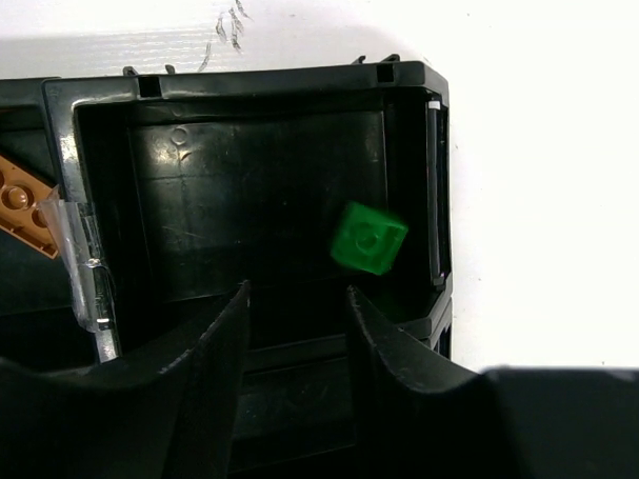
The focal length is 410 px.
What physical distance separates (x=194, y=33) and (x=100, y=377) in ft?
0.670

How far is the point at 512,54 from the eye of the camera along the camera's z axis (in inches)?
9.94

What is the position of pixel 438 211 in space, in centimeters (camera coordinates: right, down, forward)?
(6.3, -1.5, 21.9)

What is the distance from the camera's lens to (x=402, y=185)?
0.236m

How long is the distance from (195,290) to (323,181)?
0.321 feet

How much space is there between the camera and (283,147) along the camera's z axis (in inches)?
9.17

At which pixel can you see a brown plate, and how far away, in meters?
(14,197), 0.206 meters

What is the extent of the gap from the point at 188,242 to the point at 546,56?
0.807 ft

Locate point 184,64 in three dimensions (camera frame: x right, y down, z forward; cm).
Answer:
(-7.3, -9.4, 22.0)

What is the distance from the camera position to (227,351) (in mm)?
116

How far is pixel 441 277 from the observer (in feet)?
0.731

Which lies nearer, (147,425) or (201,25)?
(147,425)

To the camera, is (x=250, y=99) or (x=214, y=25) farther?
(x=214, y=25)

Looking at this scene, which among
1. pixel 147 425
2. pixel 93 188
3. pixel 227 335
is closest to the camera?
pixel 147 425

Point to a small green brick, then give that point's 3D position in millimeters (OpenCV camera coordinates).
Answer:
(368,238), at (27, 0, 223)

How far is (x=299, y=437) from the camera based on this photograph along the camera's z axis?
0.270 meters

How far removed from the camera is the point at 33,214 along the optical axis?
0.208 metres

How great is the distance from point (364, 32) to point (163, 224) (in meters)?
0.157

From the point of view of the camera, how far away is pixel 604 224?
11.38 inches
